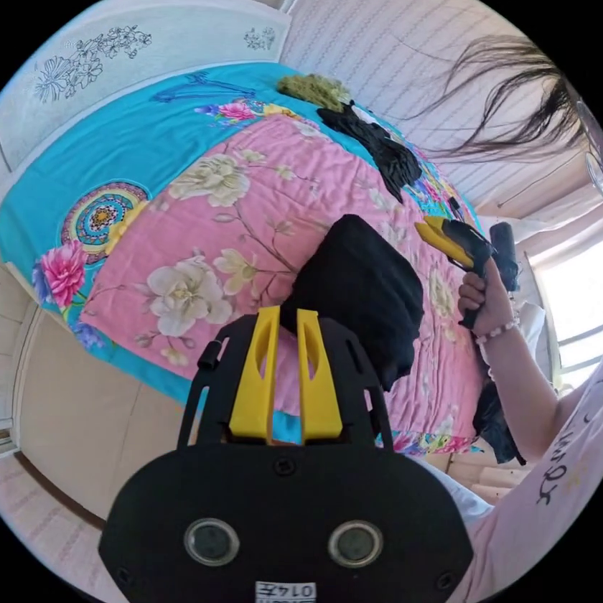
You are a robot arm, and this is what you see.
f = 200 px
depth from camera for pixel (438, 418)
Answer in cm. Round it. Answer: 48 centimetres.
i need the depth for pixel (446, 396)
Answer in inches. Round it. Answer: 20 inches.
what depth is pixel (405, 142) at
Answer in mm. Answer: 1263 millimetres.
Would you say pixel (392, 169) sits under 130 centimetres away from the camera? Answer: Yep.
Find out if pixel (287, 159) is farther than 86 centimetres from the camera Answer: Nope.
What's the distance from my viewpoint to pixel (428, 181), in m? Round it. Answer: 1.07 metres.
